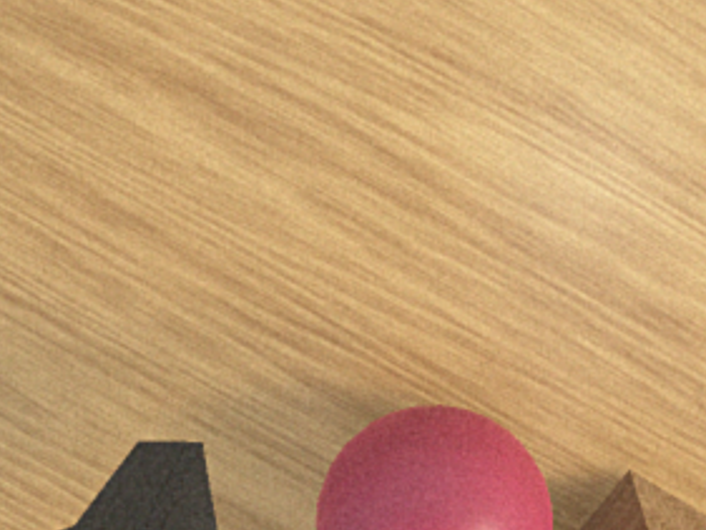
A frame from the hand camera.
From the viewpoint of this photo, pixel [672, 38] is 18.1 cm away.
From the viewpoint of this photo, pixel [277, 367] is 21.8 cm away.
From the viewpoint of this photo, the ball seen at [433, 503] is 16.6 cm away.
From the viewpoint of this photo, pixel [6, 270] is 22.2 cm away.
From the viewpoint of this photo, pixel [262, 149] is 20.3 cm away.
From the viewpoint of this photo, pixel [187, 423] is 22.6 cm away.
